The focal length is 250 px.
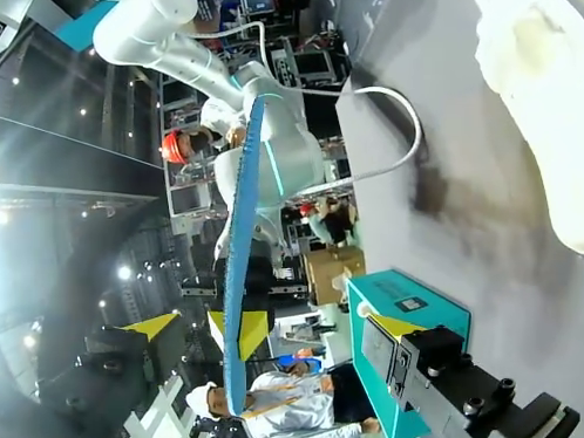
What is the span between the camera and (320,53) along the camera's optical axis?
7.308 feet

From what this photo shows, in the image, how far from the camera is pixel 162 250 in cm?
583.8

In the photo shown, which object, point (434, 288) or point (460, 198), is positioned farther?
point (434, 288)

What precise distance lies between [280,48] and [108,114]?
4298 millimetres

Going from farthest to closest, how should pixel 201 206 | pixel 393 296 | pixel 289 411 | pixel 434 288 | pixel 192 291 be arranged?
1. pixel 201 206
2. pixel 289 411
3. pixel 393 296
4. pixel 434 288
5. pixel 192 291

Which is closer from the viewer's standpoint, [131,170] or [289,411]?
[289,411]

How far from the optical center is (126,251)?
454.7 cm

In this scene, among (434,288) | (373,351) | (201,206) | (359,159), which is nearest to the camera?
(373,351)

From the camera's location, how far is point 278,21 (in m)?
3.472

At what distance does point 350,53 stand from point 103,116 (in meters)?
5.000

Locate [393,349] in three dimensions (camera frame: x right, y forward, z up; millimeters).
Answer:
(38, 77, -47)

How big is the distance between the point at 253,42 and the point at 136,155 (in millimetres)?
4240

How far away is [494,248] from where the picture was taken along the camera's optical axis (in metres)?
0.261

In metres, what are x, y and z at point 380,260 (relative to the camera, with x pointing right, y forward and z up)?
(0.288, 0.763, -0.133)

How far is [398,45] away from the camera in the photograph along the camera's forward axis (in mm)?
374

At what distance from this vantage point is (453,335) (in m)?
0.064

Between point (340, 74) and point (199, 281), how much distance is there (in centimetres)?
264.6

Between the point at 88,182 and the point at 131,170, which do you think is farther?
the point at 131,170

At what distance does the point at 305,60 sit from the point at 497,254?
8.860 ft

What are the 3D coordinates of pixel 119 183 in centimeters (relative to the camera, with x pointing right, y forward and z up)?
(-341.0, 401.9, 74.7)

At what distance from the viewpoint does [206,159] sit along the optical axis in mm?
2289

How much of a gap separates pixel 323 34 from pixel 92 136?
461.7cm

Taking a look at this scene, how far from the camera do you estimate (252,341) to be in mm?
164
